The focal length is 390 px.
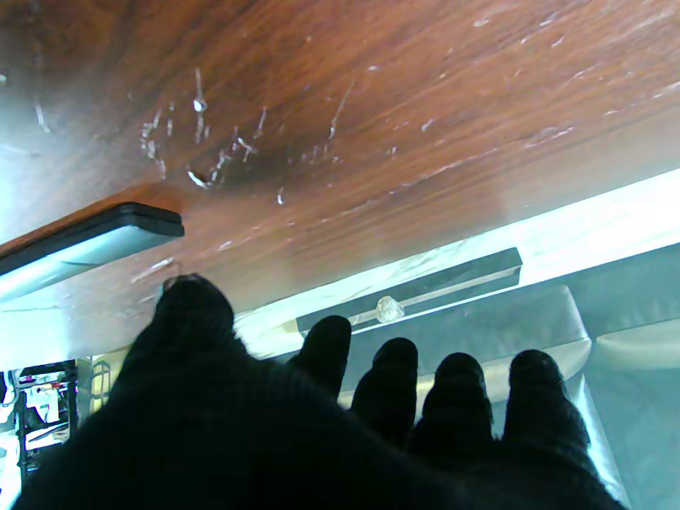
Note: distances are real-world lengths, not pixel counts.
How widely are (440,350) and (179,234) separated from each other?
0.434 meters

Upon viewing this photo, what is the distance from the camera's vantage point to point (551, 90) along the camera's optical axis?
167 millimetres

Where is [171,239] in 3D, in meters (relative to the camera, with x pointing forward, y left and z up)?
(0.201, 0.088, 0.008)

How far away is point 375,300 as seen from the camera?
59.3 cm

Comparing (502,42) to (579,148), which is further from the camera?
(579,148)

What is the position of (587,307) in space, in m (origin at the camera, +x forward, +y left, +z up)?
(0.459, -0.295, -0.063)

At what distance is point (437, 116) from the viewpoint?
0.545 feet

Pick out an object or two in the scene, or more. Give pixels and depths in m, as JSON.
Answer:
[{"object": "remote", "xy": [59, 244], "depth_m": 0.186}]

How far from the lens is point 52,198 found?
0.153 m

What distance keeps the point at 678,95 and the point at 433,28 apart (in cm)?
17.9

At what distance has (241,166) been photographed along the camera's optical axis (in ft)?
0.549

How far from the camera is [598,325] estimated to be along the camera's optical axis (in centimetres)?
45.2

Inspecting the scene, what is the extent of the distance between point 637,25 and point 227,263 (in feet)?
0.886

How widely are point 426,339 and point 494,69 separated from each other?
1.508 feet

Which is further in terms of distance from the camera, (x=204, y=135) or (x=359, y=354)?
(x=359, y=354)

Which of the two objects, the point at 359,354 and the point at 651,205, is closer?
the point at 651,205

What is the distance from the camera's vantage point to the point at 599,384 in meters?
0.448

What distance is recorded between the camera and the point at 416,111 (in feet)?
0.519
